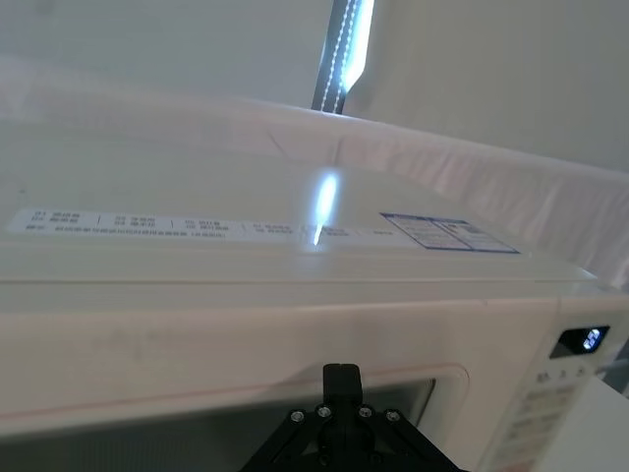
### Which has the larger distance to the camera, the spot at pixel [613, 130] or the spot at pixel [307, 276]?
spot at pixel [613, 130]

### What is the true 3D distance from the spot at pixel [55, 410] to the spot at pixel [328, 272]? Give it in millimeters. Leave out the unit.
121

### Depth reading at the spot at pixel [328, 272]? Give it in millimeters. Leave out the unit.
193

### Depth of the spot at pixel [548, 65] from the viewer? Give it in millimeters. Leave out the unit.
897

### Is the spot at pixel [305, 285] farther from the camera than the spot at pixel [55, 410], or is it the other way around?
spot at pixel [305, 285]

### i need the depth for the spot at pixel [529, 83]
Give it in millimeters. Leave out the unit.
896

